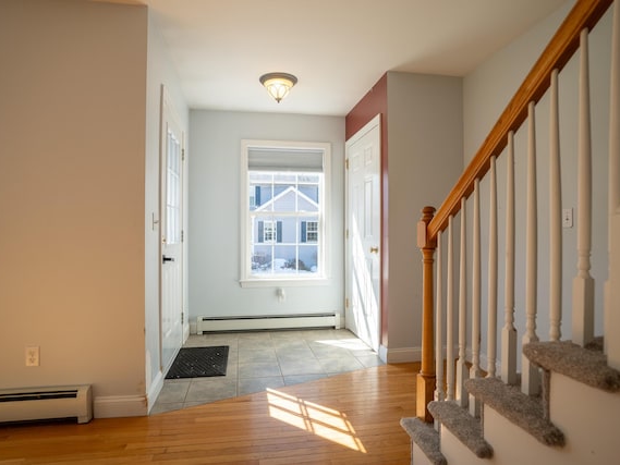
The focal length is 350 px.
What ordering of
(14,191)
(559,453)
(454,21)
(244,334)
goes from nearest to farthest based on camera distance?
1. (559,453)
2. (14,191)
3. (454,21)
4. (244,334)

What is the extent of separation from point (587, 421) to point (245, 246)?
351 centimetres

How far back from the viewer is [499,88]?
2.84 m

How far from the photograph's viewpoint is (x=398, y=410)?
7.50ft

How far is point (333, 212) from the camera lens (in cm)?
426

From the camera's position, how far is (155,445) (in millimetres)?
1863

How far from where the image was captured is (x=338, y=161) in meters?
4.26

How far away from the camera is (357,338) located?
3.85 m

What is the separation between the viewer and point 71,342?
2101mm

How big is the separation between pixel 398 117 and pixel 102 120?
2.31 metres

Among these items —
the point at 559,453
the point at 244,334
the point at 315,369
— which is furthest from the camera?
the point at 244,334

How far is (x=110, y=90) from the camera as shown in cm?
215

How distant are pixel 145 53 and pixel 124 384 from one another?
2.05 metres

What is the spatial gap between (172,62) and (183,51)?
0.70 feet

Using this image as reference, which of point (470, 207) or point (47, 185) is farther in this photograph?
point (470, 207)

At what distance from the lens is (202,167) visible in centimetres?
403

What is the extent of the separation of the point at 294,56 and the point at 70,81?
1608 mm

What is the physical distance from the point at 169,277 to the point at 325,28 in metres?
2.26

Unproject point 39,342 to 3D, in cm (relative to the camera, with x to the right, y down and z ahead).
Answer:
(-161, 66, 207)

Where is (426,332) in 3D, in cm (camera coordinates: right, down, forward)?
(58, 50, 179)

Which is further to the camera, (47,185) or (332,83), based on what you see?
(332,83)

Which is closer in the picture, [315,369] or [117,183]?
[117,183]

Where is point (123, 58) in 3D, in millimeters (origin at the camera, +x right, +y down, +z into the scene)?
(-1149, -1073, 2153)
